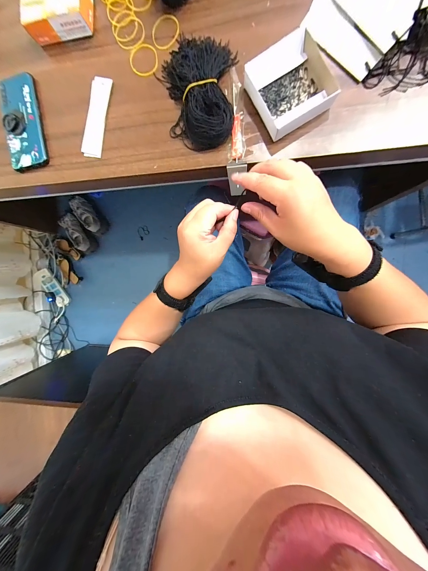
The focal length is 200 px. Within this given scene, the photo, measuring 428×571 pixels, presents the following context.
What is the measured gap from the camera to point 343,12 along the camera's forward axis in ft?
0.91

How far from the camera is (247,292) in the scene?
0.43m

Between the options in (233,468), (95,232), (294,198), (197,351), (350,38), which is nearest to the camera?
(233,468)

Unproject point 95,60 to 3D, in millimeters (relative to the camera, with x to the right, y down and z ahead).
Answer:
(-208, -395, 349)

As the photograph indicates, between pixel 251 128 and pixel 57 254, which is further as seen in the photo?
pixel 57 254

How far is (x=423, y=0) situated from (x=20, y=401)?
125.9 cm

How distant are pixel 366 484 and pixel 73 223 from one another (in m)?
1.39

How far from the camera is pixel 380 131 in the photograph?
11.67 inches

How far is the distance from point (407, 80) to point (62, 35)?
0.56 m

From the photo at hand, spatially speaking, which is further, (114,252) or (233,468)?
(114,252)

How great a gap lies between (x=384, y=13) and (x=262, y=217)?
31.8 cm

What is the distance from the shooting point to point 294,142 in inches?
12.29

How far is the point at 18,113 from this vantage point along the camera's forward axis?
35.6 cm

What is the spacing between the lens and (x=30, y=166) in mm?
365

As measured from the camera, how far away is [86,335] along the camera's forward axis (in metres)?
1.20

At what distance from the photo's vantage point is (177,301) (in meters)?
0.32

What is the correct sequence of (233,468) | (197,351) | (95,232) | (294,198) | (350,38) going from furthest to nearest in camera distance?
(95,232)
(350,38)
(197,351)
(294,198)
(233,468)

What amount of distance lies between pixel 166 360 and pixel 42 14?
0.58 m

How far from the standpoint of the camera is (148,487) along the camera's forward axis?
14.9 centimetres

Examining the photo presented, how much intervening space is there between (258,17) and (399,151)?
0.975ft

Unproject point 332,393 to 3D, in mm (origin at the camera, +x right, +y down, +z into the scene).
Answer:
(111, 101, 186)

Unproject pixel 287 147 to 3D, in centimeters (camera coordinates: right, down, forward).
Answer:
(11.6, -21.7, 31.3)
